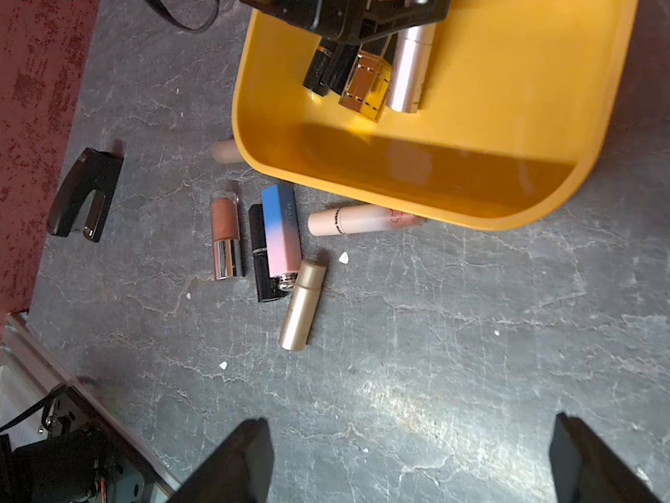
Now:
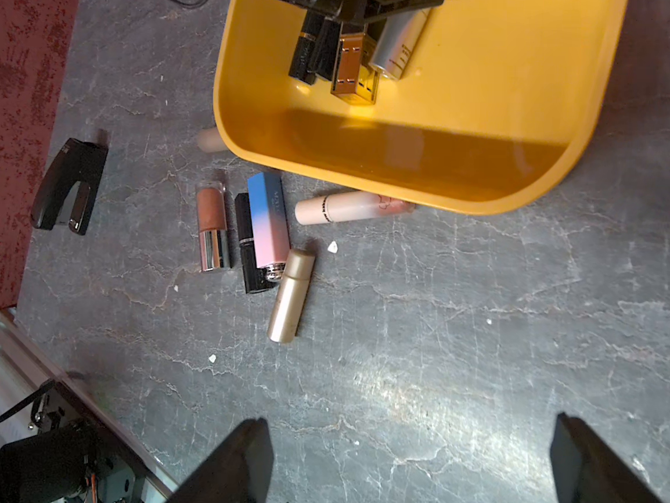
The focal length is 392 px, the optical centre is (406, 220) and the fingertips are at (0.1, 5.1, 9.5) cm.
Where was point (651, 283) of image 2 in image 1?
[654, 298]
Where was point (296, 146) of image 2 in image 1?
[309, 160]
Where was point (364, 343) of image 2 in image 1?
[373, 352]
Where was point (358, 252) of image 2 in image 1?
[369, 264]
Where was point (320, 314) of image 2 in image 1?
[331, 323]
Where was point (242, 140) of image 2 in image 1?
[257, 152]
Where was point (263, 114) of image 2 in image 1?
[277, 128]
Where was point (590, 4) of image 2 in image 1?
[596, 30]
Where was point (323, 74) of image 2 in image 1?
[335, 89]
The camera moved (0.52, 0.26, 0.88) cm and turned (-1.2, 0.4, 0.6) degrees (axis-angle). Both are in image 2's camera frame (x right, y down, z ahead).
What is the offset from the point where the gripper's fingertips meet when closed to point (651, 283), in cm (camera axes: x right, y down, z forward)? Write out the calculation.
Same point in image 1: (654, 298)
Lens distortion: small
Corrected for the turn = (654, 298) rotated by (1.2, -0.4, -0.6) degrees = (650, 287)
Shift in y = 287 − 283 = 4 px, too small to triangulate
Estimated depth ≈ 20.0 cm
Right of the camera ≈ 12.5 cm
Down from the camera ≈ 3.0 cm
Offset = (right, down, depth) − fingertips = (12.5, 3.0, 20.0) − (0.1, 5.1, 9.5) = (12.4, -2.1, 10.5) cm
If I closed now, would that point be between the fingertips? no
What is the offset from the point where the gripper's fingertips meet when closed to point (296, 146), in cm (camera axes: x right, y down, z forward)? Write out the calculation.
Same point in image 1: (309, 160)
Lens distortion: small
Corrected for the turn = (309, 160) rotated by (1.2, -0.4, -0.6) degrees = (305, 152)
Shift in x = 305 − 296 = 9 px, too small to triangulate
Estimated depth ≈ 30.5 cm
Right of the camera ≈ -8.5 cm
Down from the camera ≈ -5.4 cm
Offset = (right, down, depth) − fingertips = (-8.5, -5.4, 30.5) − (0.1, 5.1, 9.5) = (-8.6, -10.5, 21.0) cm
If I closed now, would that point be between the fingertips? no
